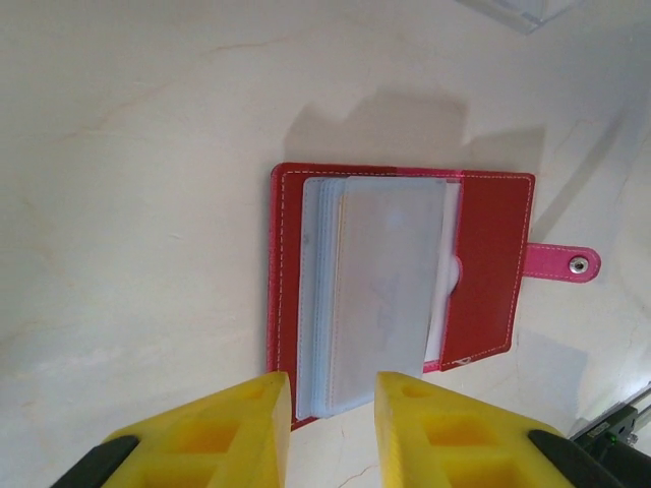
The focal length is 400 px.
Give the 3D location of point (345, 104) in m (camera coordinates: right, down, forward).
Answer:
(0.007, -0.051, 0.147)

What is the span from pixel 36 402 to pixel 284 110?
11.3 centimetres

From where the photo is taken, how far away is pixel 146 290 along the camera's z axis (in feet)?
0.39

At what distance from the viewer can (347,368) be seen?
0.16 m

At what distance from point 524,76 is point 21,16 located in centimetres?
21.2

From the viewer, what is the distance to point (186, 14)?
11.0 cm

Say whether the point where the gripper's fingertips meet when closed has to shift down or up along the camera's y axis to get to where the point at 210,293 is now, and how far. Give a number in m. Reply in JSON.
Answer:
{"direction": "up", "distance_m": 0.018}

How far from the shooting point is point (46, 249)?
0.10 metres

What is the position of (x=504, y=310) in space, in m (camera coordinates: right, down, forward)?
(0.101, 0.038, 0.227)

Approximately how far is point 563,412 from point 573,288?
121 millimetres

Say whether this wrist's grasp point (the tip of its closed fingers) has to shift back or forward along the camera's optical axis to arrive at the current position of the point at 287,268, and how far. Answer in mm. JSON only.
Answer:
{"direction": "forward", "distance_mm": 45}

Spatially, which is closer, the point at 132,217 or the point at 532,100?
the point at 132,217

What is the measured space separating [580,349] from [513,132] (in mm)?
223

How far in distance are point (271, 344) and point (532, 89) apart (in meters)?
0.19

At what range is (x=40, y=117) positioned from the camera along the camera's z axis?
9.7 centimetres

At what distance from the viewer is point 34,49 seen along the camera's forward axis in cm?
9.3

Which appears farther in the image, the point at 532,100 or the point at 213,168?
the point at 532,100

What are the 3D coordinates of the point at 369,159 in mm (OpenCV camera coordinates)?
(17, -33, 159)

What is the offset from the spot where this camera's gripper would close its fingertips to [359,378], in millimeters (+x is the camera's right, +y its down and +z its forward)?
(12, 20, 70)

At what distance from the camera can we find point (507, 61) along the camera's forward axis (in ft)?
0.65

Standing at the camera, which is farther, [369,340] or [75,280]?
[369,340]

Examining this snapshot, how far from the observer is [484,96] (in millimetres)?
192

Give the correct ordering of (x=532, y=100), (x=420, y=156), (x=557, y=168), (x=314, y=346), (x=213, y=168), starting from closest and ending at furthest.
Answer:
(x=213, y=168), (x=314, y=346), (x=420, y=156), (x=532, y=100), (x=557, y=168)

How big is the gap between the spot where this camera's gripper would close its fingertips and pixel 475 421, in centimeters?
3.5

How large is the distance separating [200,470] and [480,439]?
0.05 metres

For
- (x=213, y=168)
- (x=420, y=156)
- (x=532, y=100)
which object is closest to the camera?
(x=213, y=168)

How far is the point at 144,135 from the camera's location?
0.363 ft
